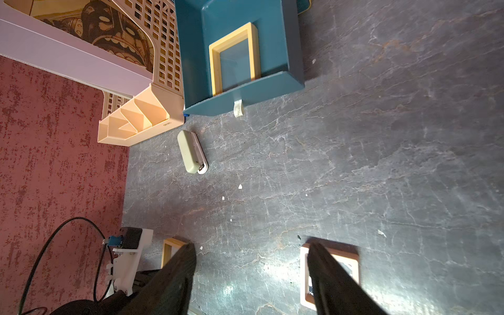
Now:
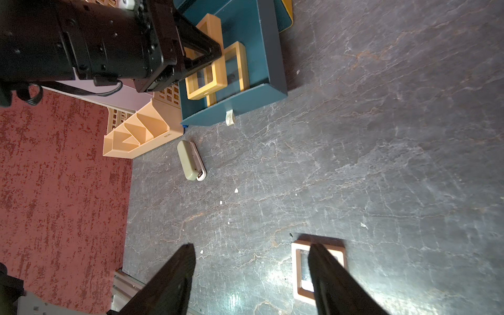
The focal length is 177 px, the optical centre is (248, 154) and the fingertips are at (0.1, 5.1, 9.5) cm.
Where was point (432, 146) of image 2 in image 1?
[467, 151]
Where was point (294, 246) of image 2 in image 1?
[303, 250]
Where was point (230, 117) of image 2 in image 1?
[239, 108]
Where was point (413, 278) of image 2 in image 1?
[434, 293]
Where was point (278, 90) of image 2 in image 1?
[296, 80]
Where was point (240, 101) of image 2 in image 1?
[251, 91]
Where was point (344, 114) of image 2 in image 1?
[364, 111]
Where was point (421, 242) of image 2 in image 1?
[446, 255]
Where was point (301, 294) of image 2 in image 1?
[308, 300]
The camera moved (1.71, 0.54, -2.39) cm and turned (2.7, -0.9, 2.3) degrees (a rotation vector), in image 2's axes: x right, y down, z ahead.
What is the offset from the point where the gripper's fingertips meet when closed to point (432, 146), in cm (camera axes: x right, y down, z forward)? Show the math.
Match in image 1: (467, 151)
Lens distortion: small
Without the rotation = (467, 151) rotated by (-2.7, 0.9, -2.3) degrees = (474, 150)
Shift in x = 474 - 432 = 42 px
Pixels from centre = 474 - 248 = 226 px
Depth = (focal length × move right - pixels from centre × move ahead) / shift = (177 × 1.71 - 226 × (-2.39)) / 42 = (302.67 - (-540.14)) / 42 = 842.81 / 42 = 20.1 cm
Right of the camera ≈ 21.2 cm
Down from the camera ≈ -0.8 cm
Offset = (right, down, depth) - fingertips = (21.2, -0.8, 20.1) - (0.1, 5.1, 9.5) = (21.1, -5.9, 10.6) cm
Between the fingers? no
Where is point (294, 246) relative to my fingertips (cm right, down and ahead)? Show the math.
Match in image 1: (303, 250)
Lens distortion: small
Without the rotation = (303, 250) rotated by (-2.7, 0.9, -2.3) degrees = (312, 259)
Shift in x = 312 - 294 = 18 px
Pixels from centre = 312 - 248 = 64 px
Depth = (focal length × move right - pixels from centre × move ahead) / shift = (177 × 1.71 - 64 × (-2.39)) / 18 = (302.67 - (-152.96)) / 18 = 455.63 / 18 = 25.3 cm
Right of the camera ≈ 6.7 cm
Down from the camera ≈ 12.3 cm
Offset = (right, down, depth) - fingertips = (6.7, 12.3, 25.3) - (0.1, 5.1, 9.5) = (6.6, 7.2, 15.8) cm
Between the fingers? no
